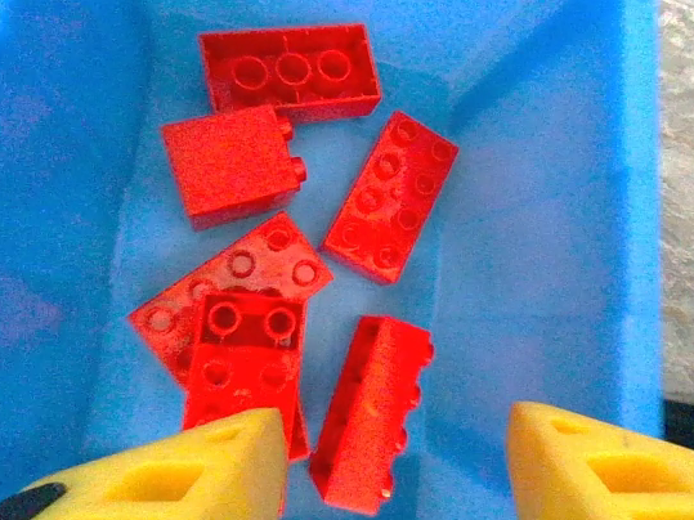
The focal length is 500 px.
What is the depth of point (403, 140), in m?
0.20
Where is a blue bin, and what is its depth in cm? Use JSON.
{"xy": [514, 39], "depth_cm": 17.8}
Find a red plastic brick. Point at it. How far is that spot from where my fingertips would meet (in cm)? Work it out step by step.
Where the fingertips would meet: pixel (397, 430), depth ≈ 9.3 cm
Red plastic brick: pixel (374, 232), depth ≈ 19.6 cm
Forward = object depth - fingertip depth = 19.6 - 9.3 = 10.3 cm
Right of the fingertips ≈ -0.8 cm
Down from the fingertips ≈ -3.8 cm
Total distance = sqrt(forward^2 + right^2 + down^2) = sqrt(10.3^2 + (-0.8)^2 + (-3.8)^2) = 11.0 cm
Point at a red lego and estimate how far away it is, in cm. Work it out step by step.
Pixel: (362, 435)
Edges: (341, 508), (398, 321)
Span in pixels = sqrt((398 - 341)^2 + (508 - 321)^2) = 195 px
Physical span ≈ 6.4 cm
Depth = focal length * physical span / span in pixels = 500 * 6.4 / 195 = 16.4 cm
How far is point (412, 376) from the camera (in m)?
0.18
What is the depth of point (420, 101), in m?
0.23
